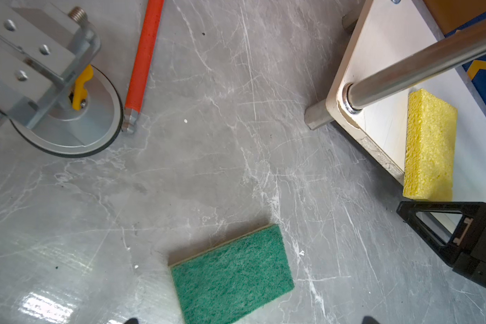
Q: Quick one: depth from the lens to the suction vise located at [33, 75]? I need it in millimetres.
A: 111 millimetres
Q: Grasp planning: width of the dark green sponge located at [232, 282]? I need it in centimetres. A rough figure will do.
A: 7 centimetres
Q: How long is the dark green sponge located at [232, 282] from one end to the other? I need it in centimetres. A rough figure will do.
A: 11 centimetres
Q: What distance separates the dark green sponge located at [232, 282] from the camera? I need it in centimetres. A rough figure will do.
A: 22 centimetres
